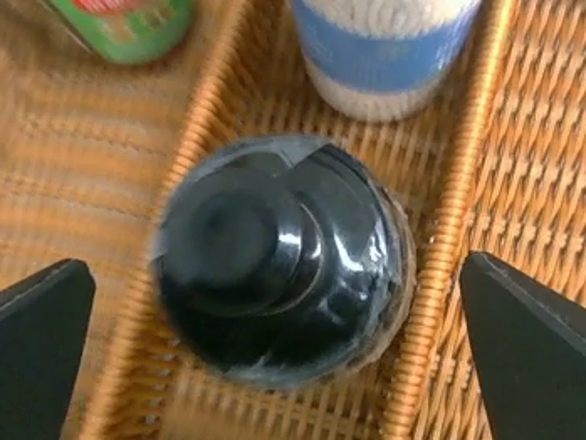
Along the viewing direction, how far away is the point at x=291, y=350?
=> 5.2 inches
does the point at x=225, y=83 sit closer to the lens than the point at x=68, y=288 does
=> nope
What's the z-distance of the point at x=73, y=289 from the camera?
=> 5.4 inches
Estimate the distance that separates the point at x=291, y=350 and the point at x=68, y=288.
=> 1.8 inches
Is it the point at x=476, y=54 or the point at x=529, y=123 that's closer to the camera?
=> the point at x=476, y=54
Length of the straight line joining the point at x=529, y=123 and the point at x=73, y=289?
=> 7.3 inches
